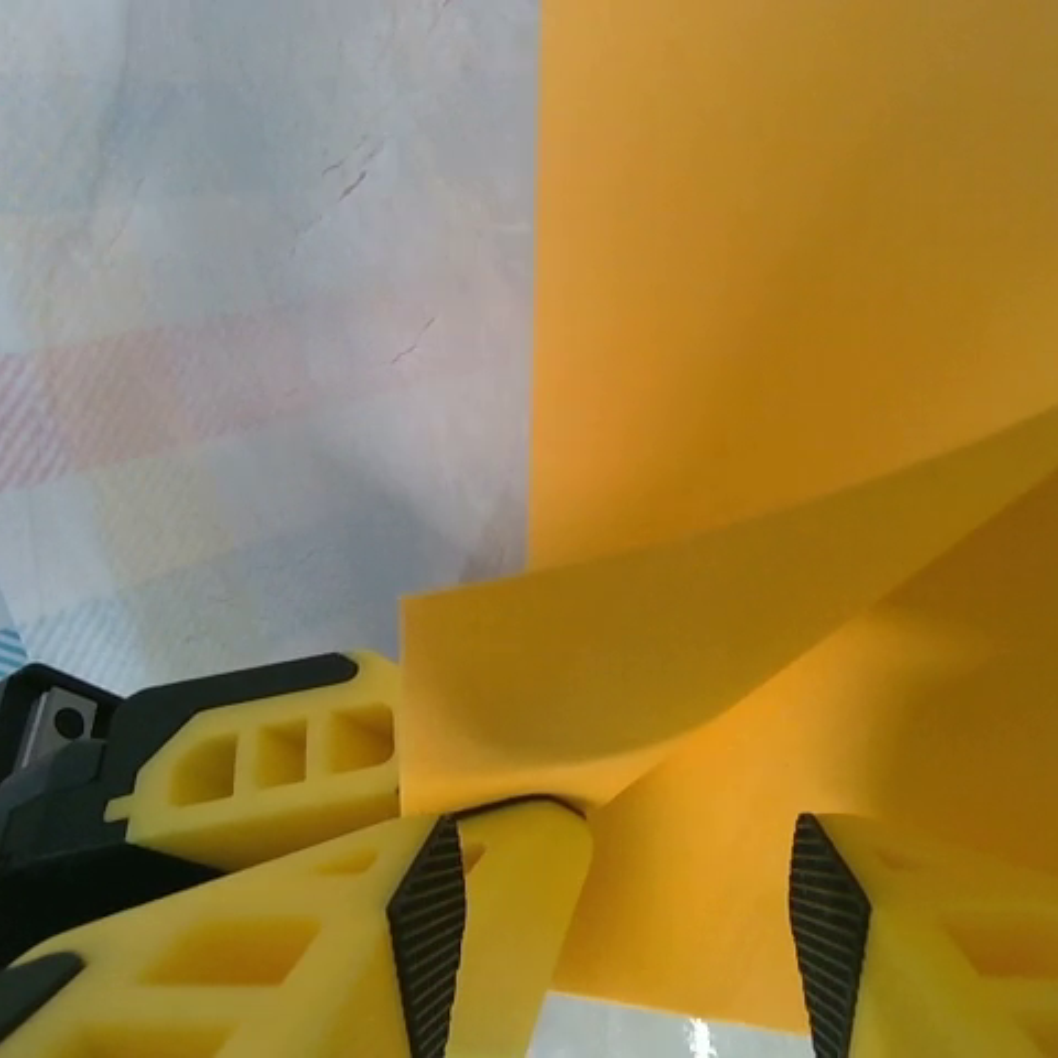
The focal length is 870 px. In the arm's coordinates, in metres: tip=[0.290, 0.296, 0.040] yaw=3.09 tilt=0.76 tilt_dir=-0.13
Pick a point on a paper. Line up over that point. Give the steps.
Paper: pixel (865, 287)
Spot straight below the gripper: (772, 742)
Offset right in the image ≈ 0.007 m
Offset up in the image ≈ 0.056 m
Image right, in the arm's axes = (cos(yaw), sin(yaw)) = (cos(3.09), sin(3.09)) = (-0.999, 0.052)
Image up, in the arm's axes = (-sin(yaw), cos(yaw)) = (-0.052, -0.999)
Move = offset right × image right + offset up × image up = 0.007 × (-0.999, 0.052) + 0.056 × (-0.052, -0.999) = (-0.010, -0.056) m
Goal = tip + move = (0.290, 0.296) + (-0.010, -0.056) = (0.280, 0.240) m
Length of the move = √((-0.010)² + (-0.056)²) = 0.057 m
Already lined up (within 0.02 m)? 0.057 ≥ 0.02, so no
